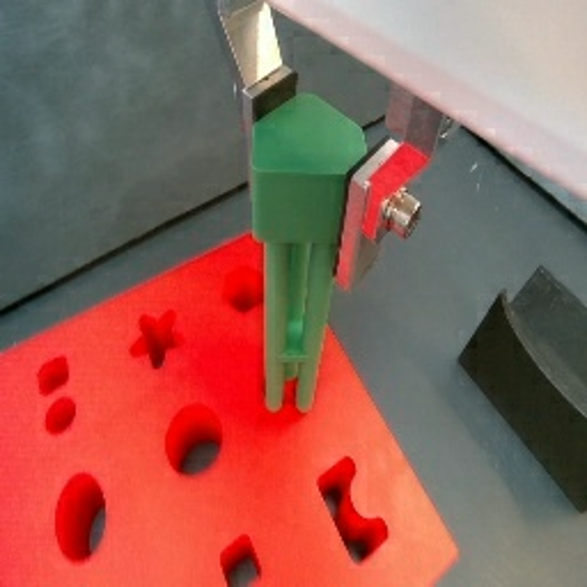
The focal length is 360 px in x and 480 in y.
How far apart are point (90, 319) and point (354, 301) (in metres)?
0.224

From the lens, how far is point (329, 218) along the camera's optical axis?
13.1 cm

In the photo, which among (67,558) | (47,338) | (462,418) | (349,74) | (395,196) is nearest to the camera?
(395,196)

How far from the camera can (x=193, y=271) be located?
28.6 cm

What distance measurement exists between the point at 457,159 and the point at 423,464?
1.031 ft

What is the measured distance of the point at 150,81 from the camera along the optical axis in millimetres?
347

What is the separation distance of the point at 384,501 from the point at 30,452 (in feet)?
0.702

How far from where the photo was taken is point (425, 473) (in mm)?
272

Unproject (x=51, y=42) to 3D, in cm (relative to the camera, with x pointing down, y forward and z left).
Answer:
(-16.4, 30.7, 20.3)

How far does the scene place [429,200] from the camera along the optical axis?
1.370ft

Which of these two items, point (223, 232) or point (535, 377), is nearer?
point (535, 377)

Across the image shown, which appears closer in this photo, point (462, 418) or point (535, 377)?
point (535, 377)

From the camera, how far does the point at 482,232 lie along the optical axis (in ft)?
1.305

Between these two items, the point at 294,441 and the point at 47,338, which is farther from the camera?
the point at 47,338

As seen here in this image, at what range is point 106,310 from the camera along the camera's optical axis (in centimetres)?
26.5

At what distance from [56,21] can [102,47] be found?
0.117 feet

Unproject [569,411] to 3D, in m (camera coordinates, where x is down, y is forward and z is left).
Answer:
(0.060, 0.245, -0.195)

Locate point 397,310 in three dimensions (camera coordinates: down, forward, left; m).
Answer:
(0.010, 0.342, -0.106)

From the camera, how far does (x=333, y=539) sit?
202 mm

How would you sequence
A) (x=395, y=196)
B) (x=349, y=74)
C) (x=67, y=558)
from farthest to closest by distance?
(x=349, y=74) → (x=67, y=558) → (x=395, y=196)

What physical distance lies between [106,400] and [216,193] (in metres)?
0.212

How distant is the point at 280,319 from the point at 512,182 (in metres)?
0.404

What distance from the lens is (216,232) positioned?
37.4 cm
